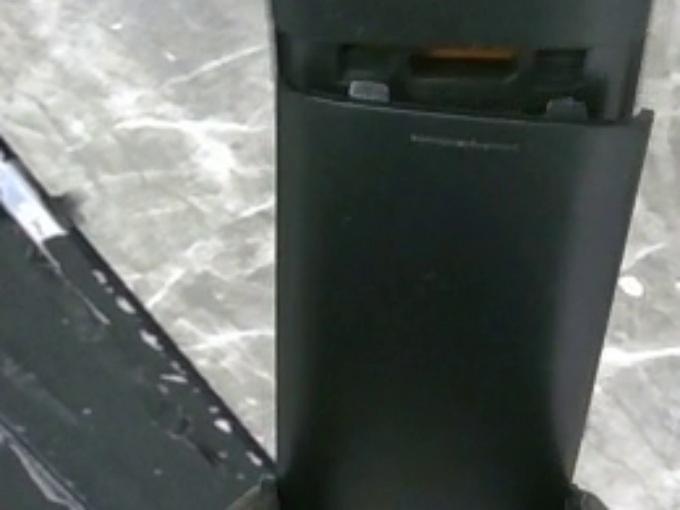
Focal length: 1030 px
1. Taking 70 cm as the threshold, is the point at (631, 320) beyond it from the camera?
no
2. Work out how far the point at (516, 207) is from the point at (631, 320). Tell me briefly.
I'd say 21.6 cm.
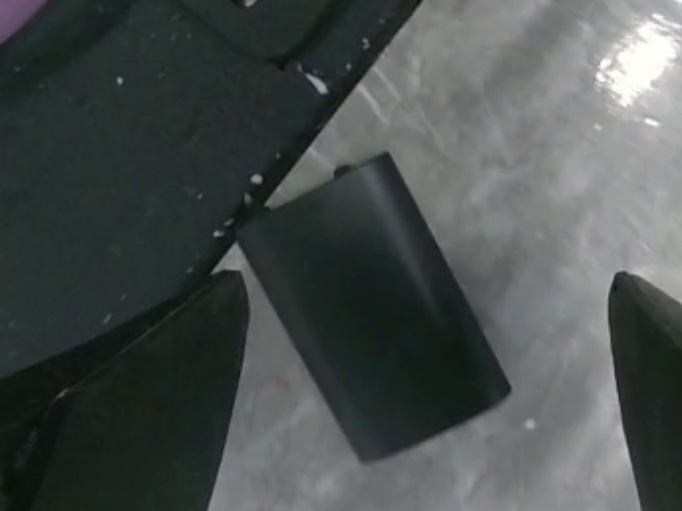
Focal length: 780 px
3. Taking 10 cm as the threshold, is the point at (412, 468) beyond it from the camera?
yes
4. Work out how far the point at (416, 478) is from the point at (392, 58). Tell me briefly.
I'd say 10.1 cm.
